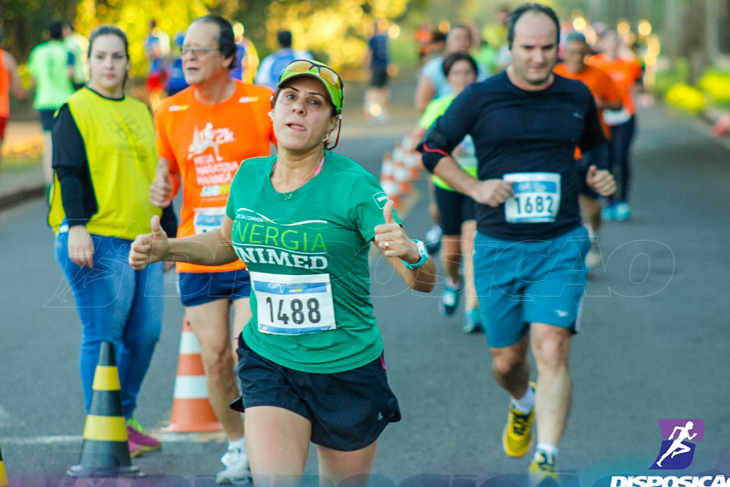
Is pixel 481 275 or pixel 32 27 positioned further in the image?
pixel 32 27

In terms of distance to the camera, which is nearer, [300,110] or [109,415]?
[300,110]

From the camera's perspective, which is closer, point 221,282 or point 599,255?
point 221,282

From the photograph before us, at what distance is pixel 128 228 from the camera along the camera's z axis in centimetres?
1096

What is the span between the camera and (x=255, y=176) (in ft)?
26.0

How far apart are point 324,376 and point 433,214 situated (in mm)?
13214

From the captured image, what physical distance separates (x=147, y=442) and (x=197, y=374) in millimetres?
898

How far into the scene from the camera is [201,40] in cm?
1085

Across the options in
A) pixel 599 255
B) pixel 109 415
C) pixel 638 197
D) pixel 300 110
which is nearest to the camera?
pixel 300 110

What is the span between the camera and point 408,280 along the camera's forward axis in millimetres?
7357

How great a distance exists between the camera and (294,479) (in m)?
7.56

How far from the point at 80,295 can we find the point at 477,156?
1943 mm

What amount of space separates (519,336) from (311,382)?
3.46 metres

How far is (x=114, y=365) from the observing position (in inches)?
406

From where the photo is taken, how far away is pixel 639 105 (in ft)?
219

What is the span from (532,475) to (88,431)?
1889mm

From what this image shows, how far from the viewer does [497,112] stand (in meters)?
10.9

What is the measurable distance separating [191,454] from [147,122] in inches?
62.4

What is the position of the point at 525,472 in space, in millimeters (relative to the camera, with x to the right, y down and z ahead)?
(722, 1027, 10852)

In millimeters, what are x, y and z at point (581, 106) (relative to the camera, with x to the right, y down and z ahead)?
(984, -621, 10979)

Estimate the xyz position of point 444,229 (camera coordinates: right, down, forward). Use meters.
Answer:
(0.56, -0.10, 17.05)

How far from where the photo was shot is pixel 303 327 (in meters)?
7.70

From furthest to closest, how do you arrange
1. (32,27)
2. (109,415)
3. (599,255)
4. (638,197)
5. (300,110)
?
(32,27), (638,197), (599,255), (109,415), (300,110)
